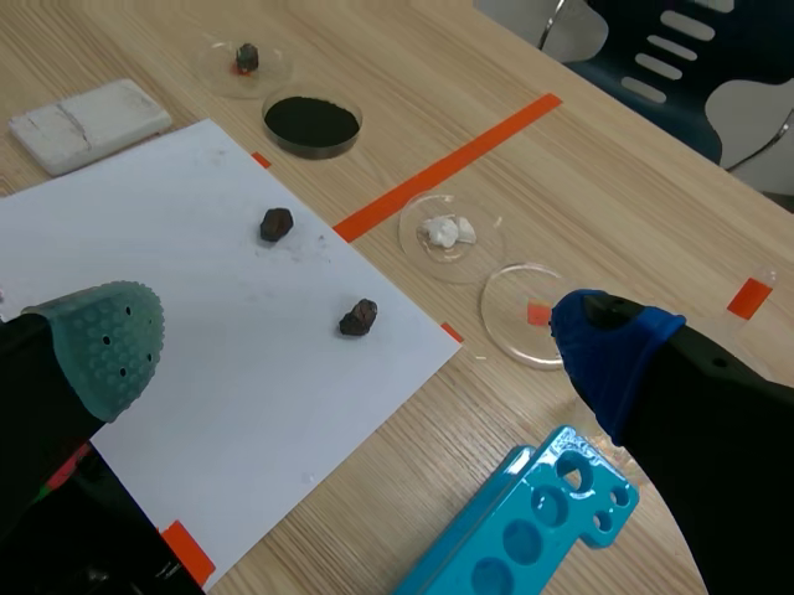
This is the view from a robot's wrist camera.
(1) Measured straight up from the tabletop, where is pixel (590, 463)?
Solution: 2.9 in.
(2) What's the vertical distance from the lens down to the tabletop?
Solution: 11.9 in.
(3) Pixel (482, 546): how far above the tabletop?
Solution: 2.9 in.
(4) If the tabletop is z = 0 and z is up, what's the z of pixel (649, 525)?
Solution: 0.0 in.
